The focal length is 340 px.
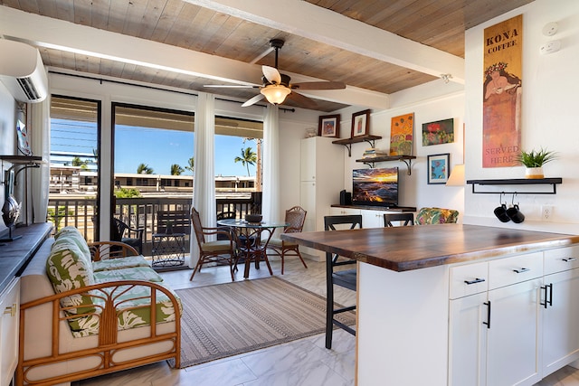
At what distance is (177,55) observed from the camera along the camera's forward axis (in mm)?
3609

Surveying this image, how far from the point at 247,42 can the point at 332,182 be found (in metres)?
3.13

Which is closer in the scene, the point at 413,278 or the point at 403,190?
the point at 413,278

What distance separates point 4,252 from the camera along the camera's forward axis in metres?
2.09

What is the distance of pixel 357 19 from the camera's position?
3.03 meters

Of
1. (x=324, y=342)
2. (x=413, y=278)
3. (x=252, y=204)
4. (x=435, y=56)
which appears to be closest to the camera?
(x=413, y=278)

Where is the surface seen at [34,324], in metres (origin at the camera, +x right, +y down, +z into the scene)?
(-1.44, 0.74, 1.92)

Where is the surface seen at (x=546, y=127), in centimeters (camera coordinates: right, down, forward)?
(195, -49, 256)

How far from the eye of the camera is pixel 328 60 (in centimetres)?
397

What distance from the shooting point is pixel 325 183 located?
234 inches

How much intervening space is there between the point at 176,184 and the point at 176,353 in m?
3.71

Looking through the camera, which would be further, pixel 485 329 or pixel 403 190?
pixel 403 190

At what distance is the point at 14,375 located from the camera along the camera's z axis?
1.84m

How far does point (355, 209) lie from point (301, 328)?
2748 mm

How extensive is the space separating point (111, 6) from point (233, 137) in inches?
125

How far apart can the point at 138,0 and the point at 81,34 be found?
837mm

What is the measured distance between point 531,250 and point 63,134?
5181 millimetres

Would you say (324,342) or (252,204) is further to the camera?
(252,204)

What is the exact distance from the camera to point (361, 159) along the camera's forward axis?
18.0ft

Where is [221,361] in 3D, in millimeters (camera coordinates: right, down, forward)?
(-482, 1187, 2383)

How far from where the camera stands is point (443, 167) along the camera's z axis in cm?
457

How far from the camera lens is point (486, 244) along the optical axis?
1.83 meters

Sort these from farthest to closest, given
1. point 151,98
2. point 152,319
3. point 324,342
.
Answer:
point 151,98, point 324,342, point 152,319
